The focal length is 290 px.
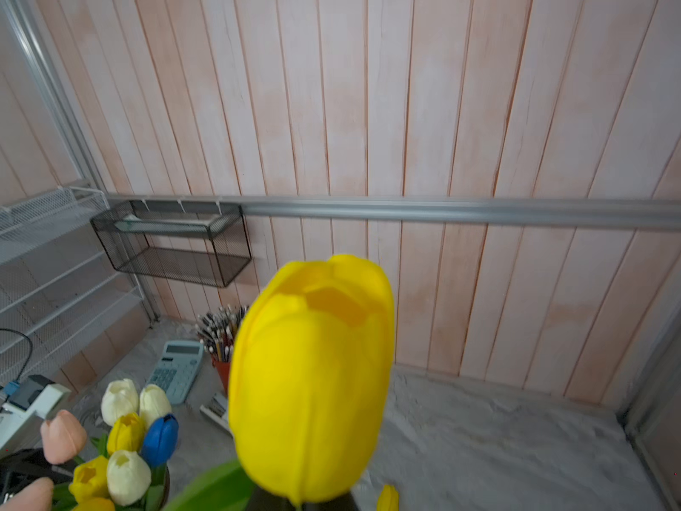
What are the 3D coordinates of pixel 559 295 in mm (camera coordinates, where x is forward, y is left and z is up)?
(541, -366, -63)

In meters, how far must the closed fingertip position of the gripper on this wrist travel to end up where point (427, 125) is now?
0.466

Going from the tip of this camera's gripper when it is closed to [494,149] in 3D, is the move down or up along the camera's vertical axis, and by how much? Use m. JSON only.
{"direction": "up", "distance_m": 0.199}

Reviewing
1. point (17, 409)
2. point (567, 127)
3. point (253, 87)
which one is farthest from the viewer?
point (253, 87)

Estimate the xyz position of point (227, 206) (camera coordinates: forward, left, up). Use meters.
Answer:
(0.622, 0.261, 0.105)

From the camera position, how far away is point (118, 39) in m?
0.509

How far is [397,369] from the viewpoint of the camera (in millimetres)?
712

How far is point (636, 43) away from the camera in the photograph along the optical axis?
1.245 feet

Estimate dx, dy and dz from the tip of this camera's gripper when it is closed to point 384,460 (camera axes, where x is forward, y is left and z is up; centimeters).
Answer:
(45.3, -8.9, -30.4)

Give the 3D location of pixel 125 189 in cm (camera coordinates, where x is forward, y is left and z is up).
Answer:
(68.7, 57.2, 16.4)

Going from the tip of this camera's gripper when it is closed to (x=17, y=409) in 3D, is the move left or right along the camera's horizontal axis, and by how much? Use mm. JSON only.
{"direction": "left", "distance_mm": 387}

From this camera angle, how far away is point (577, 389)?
23.91 inches

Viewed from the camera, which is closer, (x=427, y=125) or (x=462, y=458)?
(x=427, y=125)

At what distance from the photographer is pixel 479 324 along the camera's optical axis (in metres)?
0.608

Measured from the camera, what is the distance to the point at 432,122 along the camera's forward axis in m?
0.464

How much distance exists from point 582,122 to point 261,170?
0.511 metres

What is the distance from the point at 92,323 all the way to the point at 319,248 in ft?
2.091

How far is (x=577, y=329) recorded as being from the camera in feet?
1.833

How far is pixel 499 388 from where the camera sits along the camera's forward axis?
65.9 centimetres

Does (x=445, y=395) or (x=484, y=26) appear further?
(x=445, y=395)

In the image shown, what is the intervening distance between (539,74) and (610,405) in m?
0.566

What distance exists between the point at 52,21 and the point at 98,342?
725 mm

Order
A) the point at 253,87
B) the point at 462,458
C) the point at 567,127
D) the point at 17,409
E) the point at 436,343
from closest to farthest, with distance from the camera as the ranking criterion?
1. the point at 17,409
2. the point at 567,127
3. the point at 253,87
4. the point at 462,458
5. the point at 436,343

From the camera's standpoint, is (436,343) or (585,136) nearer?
(585,136)

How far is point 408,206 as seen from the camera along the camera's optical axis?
0.526 metres

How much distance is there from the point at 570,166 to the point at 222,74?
22.82 inches

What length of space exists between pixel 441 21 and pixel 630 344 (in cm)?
56.8
